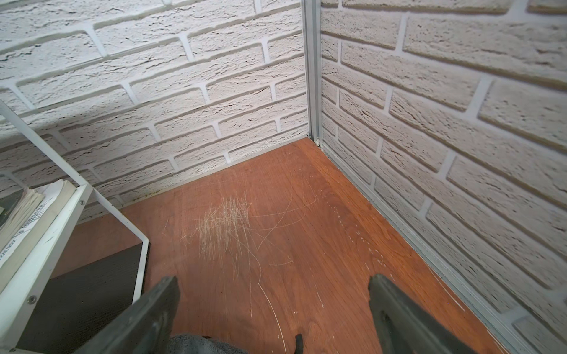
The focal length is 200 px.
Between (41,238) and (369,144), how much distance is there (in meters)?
0.539

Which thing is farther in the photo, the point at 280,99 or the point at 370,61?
the point at 280,99

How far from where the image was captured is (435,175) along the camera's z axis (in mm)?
298

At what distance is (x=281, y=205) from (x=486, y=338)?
0.338 meters

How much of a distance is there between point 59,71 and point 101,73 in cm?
6.4

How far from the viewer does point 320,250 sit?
352mm

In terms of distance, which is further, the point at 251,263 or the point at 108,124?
the point at 108,124

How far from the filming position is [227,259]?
37.5 centimetres

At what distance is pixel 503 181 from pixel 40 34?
0.707m

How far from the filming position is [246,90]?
49.8cm

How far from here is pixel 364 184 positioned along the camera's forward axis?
48.3cm

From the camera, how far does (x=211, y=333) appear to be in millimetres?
296

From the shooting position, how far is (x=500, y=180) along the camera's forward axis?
0.223m

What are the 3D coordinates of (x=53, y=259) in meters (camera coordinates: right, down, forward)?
(-0.260, 0.093, 0.232)

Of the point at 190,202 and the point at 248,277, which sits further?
the point at 190,202

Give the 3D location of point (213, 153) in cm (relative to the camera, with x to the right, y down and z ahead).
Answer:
(-17.3, -5.6, 56.1)

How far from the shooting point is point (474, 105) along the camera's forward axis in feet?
0.731
